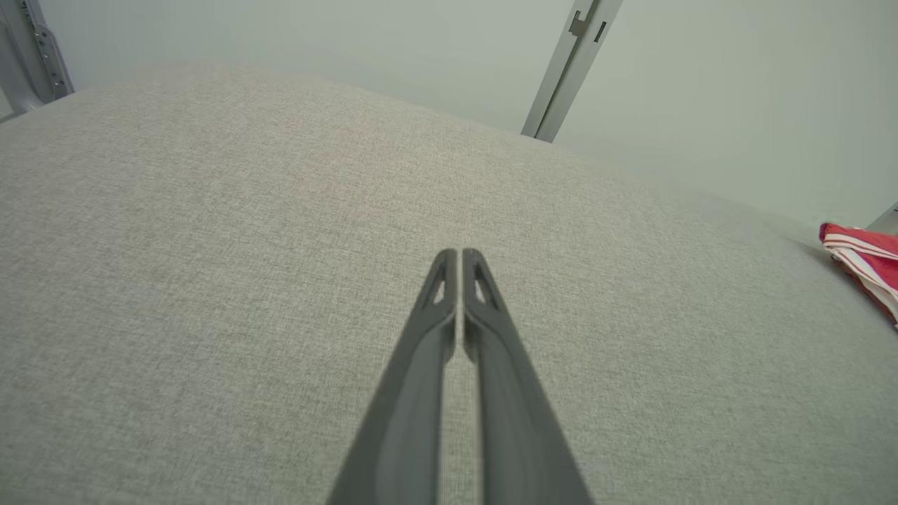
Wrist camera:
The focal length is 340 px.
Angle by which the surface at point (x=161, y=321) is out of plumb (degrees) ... 90
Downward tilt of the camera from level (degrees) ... 45
